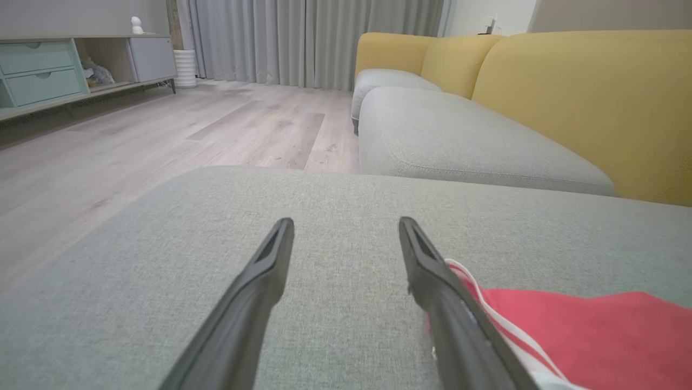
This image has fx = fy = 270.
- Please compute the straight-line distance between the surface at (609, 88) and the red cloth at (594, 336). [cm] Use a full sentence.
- The direct distance between the surface at (609, 88) and the red cloth at (594, 336) works out to 85.9 cm.
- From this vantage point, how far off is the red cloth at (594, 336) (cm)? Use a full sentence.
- Looking through the camera, the red cloth at (594, 336) is about 14.5 cm away.
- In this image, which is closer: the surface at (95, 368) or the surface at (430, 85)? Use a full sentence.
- Between the surface at (430, 85) and the surface at (95, 368), the nearer to the camera turns out to be the surface at (95, 368).
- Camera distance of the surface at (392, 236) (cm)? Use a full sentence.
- The surface at (392, 236) has a depth from the camera of 26.0 cm.
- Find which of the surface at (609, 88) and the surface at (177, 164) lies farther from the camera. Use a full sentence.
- Of the two, the surface at (609, 88) and the surface at (177, 164), the farther is the surface at (177, 164).
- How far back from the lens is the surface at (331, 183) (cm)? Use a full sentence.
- From the viewpoint of this photo, the surface at (331, 183) is 37.2 cm away.
